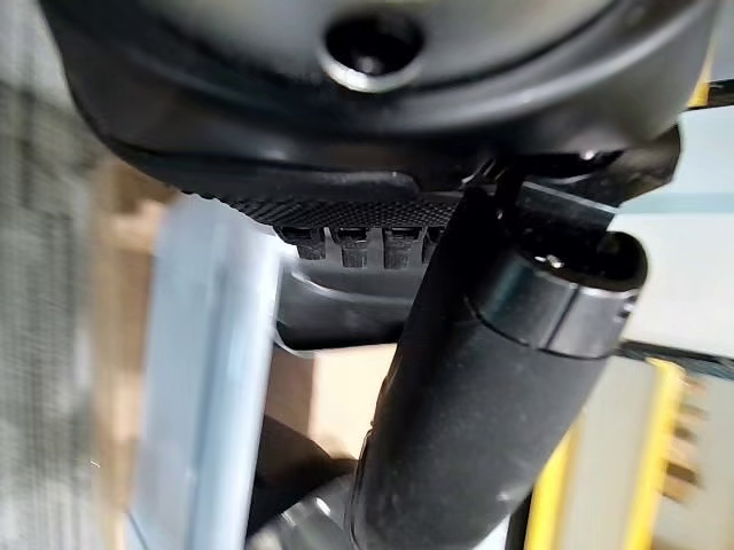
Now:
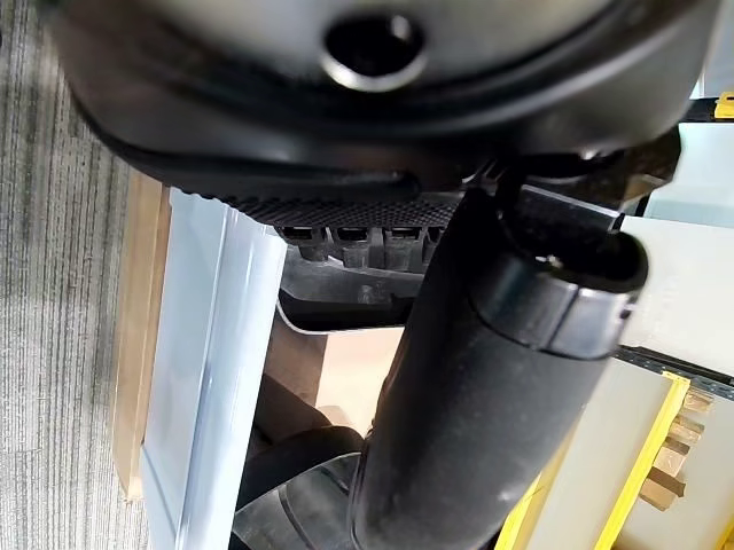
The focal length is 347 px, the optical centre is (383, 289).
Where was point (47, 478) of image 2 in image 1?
out of view
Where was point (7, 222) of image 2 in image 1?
out of view
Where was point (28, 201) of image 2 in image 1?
out of view
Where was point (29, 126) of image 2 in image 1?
out of view
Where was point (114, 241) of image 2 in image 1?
[76, 311]
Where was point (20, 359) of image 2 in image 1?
out of view
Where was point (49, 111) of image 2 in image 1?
out of view
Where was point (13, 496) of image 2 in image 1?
out of view
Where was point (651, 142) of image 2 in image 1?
on the gripper
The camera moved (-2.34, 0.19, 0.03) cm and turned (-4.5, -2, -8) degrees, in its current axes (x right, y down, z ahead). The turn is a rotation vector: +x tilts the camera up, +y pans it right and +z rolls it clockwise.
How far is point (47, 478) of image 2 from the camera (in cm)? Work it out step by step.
Match in image 1: out of view, so can't triangulate
Estimated depth ≈ 53.8 cm
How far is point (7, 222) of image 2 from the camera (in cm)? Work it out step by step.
Match in image 1: out of view, so can't triangulate
Estimated depth ≈ 42.1 cm
